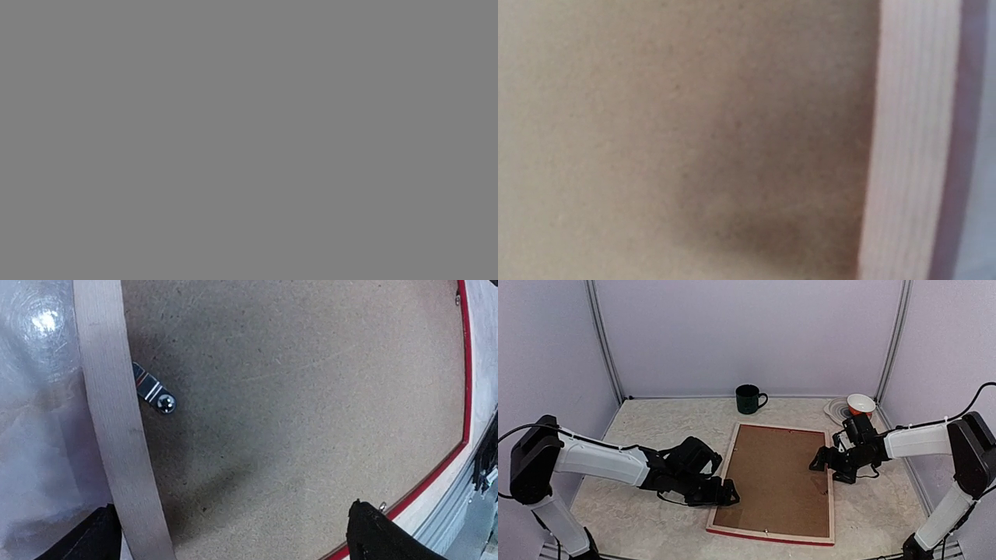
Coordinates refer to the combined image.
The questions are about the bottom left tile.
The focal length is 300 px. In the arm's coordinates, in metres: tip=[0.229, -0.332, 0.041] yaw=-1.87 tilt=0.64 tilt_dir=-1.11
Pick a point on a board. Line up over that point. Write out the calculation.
Board: pixel (295, 343)
Where the gripper would land: (198, 493)
Offset right in the picture ≈ 0.050 m
Offset up in the picture ≈ 0.064 m
Picture right, in the arm's axes = (cos(yaw), sin(yaw)) = (cos(-1.87), sin(-1.87)) = (-0.295, -0.956)
Picture up, in the arm's axes = (-sin(yaw), cos(yaw)) = (0.956, -0.295)
Move = offset right · picture right + offset up · picture up = 0.050 · (-0.295, -0.956) + 0.064 · (0.956, -0.295) = (0.046, -0.067) m
New position = tip + move = (0.229, -0.332) + (0.046, -0.067) = (0.275, -0.399) m
Length of the move = √(0.046² + (-0.067)²) = 0.081 m
Lined up to begin with (within 0.02 m)? 0.081 ≥ 0.02, so no
